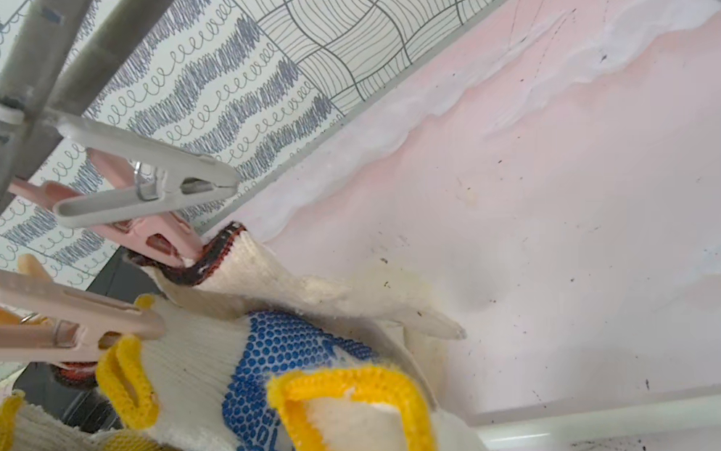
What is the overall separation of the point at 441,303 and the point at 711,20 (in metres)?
0.27

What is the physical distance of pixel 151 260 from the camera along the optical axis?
215mm

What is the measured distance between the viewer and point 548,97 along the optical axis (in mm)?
384

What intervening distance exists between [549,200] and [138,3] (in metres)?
0.28

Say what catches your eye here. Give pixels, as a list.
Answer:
- white glove [361,430]

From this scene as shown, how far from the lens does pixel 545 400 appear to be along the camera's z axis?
11.09 inches

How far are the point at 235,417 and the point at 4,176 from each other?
4.32 inches

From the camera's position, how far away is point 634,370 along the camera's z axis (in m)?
0.26

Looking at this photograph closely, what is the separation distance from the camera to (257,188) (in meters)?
0.62

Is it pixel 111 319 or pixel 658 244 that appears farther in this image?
pixel 658 244

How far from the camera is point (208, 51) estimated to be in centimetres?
51.2

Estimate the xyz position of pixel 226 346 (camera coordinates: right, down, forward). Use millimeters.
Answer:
(-55, 48, 215)

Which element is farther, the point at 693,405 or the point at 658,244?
the point at 658,244

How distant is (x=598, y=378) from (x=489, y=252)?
115 mm

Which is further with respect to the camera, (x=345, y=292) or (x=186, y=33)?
(x=186, y=33)

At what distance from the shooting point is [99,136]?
0.16 metres

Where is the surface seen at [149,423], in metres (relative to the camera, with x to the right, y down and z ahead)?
(-0.067, 0.060, 0.166)

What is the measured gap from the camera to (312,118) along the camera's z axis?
582 mm
